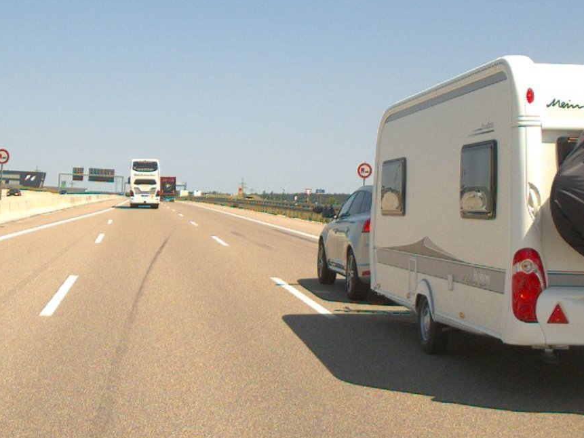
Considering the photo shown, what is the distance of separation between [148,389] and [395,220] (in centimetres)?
469

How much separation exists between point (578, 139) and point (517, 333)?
178cm

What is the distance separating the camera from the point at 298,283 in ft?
60.5

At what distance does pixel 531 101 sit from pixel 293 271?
13.1 metres

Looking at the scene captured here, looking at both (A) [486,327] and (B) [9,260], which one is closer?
(A) [486,327]

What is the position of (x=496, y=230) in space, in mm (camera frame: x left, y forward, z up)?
(-1608, 8933, -85)

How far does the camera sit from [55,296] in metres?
15.1

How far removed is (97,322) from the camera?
12.3 metres

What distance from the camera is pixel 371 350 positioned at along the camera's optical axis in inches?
430

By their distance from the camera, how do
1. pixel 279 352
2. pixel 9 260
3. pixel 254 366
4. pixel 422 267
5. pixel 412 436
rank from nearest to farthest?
1. pixel 412 436
2. pixel 254 366
3. pixel 279 352
4. pixel 422 267
5. pixel 9 260

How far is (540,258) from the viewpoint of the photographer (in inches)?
313

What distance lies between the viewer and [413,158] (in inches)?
460

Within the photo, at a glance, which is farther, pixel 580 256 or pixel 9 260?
pixel 9 260

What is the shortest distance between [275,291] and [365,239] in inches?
85.6

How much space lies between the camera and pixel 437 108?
1075 centimetres

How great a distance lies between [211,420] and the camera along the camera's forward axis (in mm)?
7339

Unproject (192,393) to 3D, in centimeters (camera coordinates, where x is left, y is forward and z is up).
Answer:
(75, 827, -126)

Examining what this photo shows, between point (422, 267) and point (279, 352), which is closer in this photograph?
point (279, 352)

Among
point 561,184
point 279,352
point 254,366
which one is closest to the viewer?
point 561,184

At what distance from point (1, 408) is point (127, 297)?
25.7 ft

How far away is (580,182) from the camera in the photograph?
7.15 meters

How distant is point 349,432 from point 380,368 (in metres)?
2.68

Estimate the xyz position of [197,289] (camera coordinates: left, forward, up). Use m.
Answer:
(1.45, 16.75, -1.03)
